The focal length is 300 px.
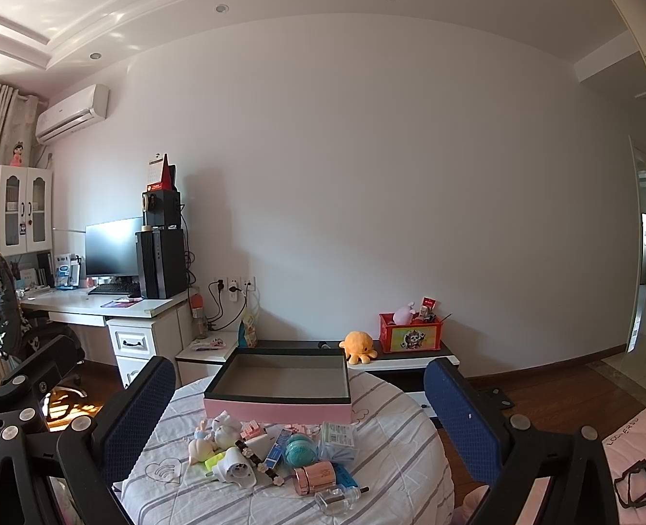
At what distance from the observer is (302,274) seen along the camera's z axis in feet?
5.633

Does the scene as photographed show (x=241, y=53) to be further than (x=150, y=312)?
Yes

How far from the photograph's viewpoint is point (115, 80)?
1620mm

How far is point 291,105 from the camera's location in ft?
5.371

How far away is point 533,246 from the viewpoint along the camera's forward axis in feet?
5.491

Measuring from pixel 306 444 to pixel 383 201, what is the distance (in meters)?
1.490

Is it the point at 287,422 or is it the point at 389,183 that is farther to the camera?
the point at 389,183

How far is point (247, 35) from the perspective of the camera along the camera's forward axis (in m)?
1.585

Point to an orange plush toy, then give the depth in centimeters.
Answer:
[359,346], 143.8 centimeters

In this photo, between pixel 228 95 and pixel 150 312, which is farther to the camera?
pixel 228 95

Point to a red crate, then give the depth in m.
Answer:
(410, 336), 1.519 m

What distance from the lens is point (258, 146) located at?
1661 mm

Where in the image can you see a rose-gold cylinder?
(313,476)

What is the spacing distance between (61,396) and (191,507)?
209.1 cm

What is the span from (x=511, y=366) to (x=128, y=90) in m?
3.498

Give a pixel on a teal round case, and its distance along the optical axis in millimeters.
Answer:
(301, 447), 365 millimeters

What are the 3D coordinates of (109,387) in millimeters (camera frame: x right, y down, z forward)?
(-1539, 906, 1607)

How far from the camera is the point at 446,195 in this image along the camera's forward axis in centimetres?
166.7

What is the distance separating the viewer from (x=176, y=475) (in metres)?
0.324

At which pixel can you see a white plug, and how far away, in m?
(236,469), 0.348 m

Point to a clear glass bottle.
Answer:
(337, 498)

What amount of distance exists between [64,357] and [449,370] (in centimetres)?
17.1

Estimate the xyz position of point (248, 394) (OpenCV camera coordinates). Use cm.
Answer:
(-15.8, 28.7, 58.7)
